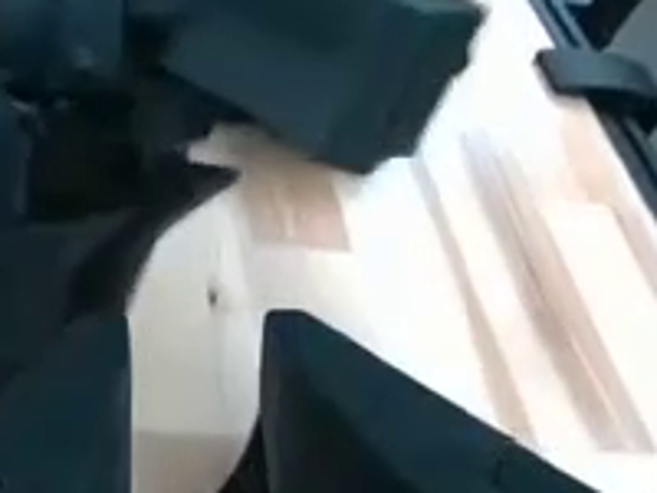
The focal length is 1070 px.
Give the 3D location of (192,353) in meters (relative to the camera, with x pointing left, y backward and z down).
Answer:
(0.042, -0.322, 0.032)

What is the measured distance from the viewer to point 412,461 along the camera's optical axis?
76 millimetres

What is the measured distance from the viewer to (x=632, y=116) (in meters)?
0.505

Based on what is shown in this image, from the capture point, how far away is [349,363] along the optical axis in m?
0.095

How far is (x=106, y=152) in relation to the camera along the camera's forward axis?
0.203m

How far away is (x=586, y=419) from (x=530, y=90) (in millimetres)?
172

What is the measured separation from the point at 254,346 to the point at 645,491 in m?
0.129

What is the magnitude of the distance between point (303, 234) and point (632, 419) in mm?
121

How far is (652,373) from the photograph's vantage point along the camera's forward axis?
0.397m

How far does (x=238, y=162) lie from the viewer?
0.384 metres

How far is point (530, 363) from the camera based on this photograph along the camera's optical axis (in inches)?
14.83

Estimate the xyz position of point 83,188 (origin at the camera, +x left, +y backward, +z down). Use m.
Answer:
(0.048, -0.203, -0.011)

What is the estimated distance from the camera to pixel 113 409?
3.22 inches

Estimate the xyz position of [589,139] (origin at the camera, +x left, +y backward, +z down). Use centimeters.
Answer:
(-10.7, -48.2, -4.6)

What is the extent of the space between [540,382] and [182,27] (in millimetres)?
223

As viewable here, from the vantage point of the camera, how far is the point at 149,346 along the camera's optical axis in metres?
0.316
